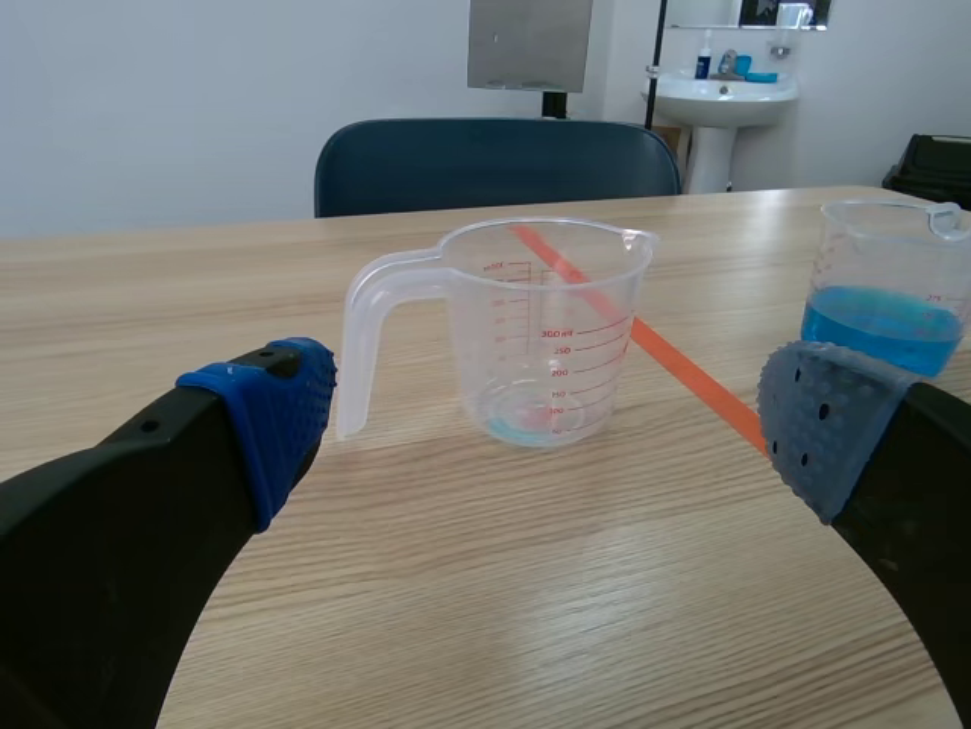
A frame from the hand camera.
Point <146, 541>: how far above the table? 11.5 centimeters.
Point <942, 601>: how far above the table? 10.7 centimeters.
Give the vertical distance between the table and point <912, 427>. 12.6 centimeters.
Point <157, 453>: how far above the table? 12.4 centimeters.
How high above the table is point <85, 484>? 12.8 centimeters.
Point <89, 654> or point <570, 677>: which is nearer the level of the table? Point <570, 677>.
